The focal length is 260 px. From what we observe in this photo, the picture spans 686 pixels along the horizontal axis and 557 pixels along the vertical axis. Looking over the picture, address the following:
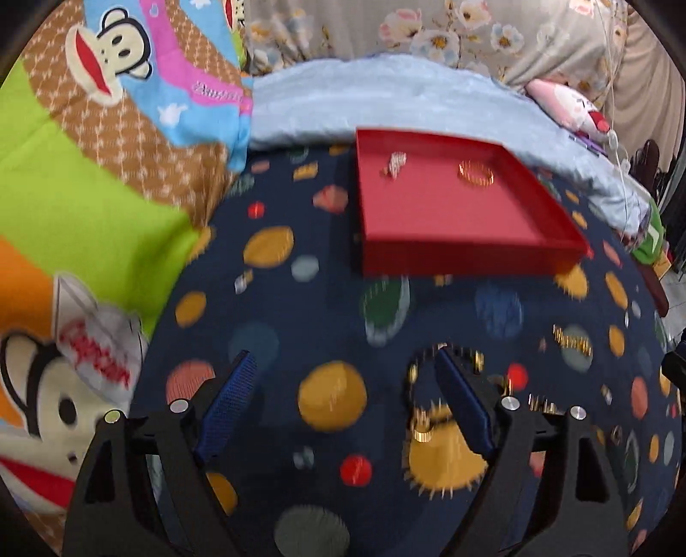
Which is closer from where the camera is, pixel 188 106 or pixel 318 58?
pixel 188 106

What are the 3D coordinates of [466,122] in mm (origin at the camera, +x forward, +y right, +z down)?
(420, 247, -313)

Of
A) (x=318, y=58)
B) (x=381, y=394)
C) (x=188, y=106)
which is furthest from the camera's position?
(x=318, y=58)

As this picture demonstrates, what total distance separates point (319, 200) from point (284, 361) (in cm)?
19.2

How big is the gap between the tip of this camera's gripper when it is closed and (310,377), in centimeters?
5.9

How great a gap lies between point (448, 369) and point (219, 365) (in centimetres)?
16.1

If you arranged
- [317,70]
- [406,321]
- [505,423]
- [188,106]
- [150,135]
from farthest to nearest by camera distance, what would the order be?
[317,70]
[188,106]
[150,135]
[406,321]
[505,423]

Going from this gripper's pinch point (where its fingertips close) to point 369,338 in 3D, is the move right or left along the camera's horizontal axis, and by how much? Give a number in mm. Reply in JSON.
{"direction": "right", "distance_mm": 20}

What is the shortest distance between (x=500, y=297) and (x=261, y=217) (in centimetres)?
26.0

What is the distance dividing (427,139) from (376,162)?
3.44 inches

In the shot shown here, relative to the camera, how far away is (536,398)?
15.2cm

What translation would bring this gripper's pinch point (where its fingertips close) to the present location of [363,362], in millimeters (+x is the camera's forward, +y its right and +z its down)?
(50, 15, 25)

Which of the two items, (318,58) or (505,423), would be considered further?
(318,58)

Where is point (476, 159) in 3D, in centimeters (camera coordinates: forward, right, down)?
(35.6, 21.4, -19.2)

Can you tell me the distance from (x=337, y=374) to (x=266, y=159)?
0.36 meters

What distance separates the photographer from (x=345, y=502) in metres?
0.12

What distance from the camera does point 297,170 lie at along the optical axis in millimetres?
348

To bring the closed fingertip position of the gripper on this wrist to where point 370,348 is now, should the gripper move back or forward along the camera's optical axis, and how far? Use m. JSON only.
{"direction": "forward", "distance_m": 0.056}

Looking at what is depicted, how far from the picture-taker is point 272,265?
0.24 meters

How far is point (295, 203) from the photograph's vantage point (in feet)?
0.98

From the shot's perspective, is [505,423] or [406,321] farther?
[406,321]

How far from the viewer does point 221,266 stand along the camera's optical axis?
0.24 m

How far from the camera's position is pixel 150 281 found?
0.20 metres

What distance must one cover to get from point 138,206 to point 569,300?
462 mm

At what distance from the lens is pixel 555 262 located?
0.663ft

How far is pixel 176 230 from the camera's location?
0.24 m

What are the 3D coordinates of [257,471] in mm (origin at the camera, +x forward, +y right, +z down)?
(130, -56, 125)
